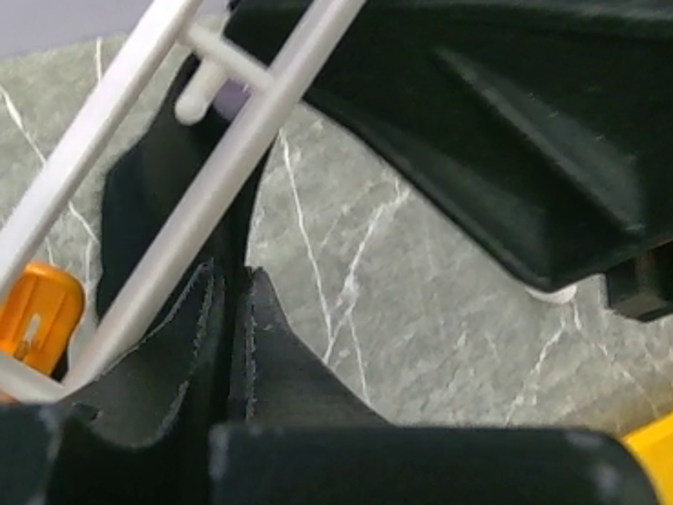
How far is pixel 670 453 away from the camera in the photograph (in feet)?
2.118

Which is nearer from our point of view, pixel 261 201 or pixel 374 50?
pixel 374 50

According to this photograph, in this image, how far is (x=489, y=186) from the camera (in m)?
0.138

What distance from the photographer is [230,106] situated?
12.4 cm

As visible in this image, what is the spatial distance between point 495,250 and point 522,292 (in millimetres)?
526

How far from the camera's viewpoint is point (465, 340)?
60.8 centimetres

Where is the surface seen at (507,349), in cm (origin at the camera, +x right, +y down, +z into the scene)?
(14.2, 8.0, 62.2)

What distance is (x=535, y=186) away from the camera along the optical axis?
0.136 metres

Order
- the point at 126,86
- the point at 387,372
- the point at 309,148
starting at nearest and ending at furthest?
the point at 126,86, the point at 387,372, the point at 309,148

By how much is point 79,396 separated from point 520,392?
0.569 meters

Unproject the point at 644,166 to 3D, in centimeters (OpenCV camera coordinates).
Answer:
(5.3, -1.5, 12.7)

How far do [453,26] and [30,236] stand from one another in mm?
72

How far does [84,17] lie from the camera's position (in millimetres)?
537

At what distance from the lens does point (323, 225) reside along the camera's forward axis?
59.2 centimetres

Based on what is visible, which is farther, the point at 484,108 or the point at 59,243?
the point at 59,243

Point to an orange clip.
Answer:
(26, 319)

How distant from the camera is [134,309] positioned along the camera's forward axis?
106 millimetres

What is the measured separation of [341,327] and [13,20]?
13.44 inches

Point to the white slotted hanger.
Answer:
(234, 64)
